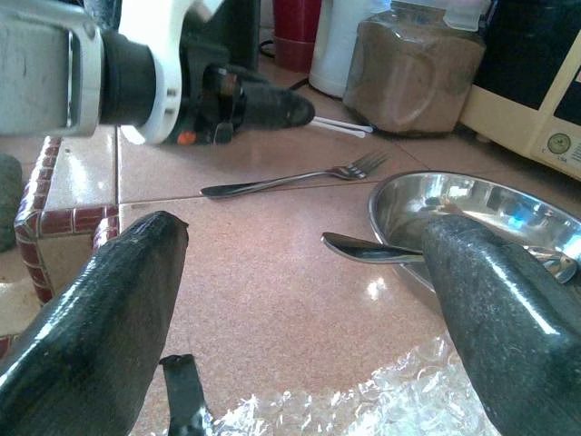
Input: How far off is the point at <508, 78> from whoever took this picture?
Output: 376mm
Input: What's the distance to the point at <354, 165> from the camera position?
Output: 348mm
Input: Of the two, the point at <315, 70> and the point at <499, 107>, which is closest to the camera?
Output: the point at <499, 107>
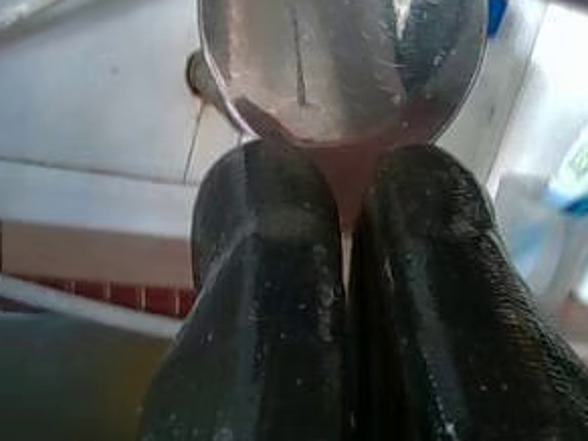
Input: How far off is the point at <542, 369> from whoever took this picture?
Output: 63mm
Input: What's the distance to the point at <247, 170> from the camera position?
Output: 90mm
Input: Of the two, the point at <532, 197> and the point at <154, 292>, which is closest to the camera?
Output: the point at <154, 292>
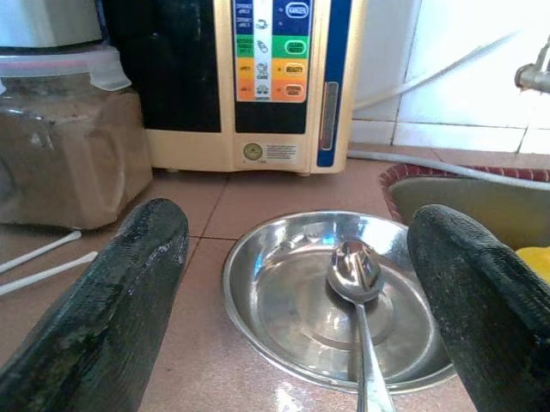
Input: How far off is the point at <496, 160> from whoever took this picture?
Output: 492mm
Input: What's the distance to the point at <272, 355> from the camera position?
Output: 177mm
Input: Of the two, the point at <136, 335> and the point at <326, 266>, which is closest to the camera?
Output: the point at <136, 335>
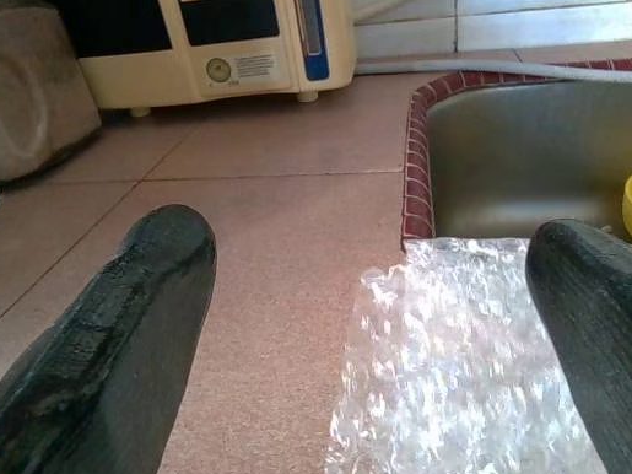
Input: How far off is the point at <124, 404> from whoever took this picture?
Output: 65mm
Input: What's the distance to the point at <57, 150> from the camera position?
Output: 372mm
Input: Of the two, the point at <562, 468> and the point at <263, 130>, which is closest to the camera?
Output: the point at <562, 468>
